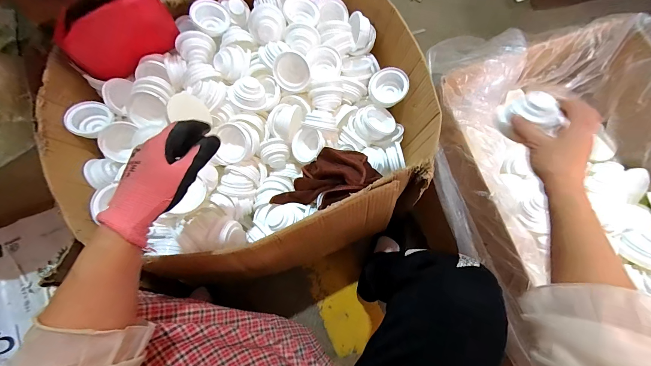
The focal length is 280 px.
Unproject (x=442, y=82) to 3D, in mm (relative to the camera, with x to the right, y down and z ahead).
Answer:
(225, -193, 535)

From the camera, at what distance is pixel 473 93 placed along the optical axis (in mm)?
524

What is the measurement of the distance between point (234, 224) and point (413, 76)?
1.449ft

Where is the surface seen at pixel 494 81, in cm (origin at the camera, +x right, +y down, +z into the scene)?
(32.3, -19.3, 53.3)

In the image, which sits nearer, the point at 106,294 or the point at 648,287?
the point at 106,294

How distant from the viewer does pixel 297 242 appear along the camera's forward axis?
0.462 m

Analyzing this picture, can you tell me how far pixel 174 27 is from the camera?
0.576 metres

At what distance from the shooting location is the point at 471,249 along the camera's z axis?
0.500 meters

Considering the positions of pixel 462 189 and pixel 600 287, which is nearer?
pixel 600 287

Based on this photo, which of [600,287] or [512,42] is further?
[512,42]

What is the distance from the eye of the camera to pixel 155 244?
45.1 cm

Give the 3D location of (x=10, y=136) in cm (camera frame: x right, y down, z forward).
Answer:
(-57.5, -8.6, 50.9)

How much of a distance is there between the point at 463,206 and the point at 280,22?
1.644 feet

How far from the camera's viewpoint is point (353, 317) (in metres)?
0.736

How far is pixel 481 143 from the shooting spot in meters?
0.494

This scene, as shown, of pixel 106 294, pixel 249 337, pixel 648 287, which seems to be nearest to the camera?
pixel 106 294

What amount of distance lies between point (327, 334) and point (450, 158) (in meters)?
0.540

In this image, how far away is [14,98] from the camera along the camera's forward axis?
499mm

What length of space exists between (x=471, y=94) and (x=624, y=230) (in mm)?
401

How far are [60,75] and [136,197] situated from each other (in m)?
0.426

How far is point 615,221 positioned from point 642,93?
0.832 ft

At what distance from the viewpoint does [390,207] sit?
0.507 metres

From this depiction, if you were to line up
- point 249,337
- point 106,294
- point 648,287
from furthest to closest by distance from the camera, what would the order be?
point 648,287 > point 249,337 > point 106,294
